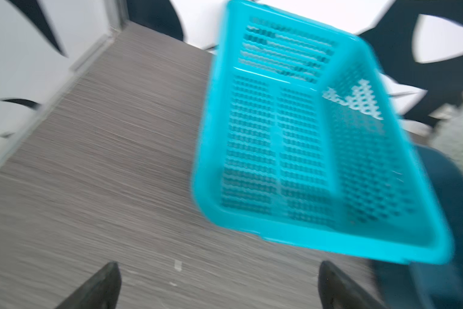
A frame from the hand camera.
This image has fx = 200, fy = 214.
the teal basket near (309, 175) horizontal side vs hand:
right
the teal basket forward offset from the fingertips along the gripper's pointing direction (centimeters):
21.9
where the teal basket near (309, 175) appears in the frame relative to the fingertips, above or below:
above
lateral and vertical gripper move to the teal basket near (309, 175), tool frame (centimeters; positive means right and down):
(15.3, 8.2)
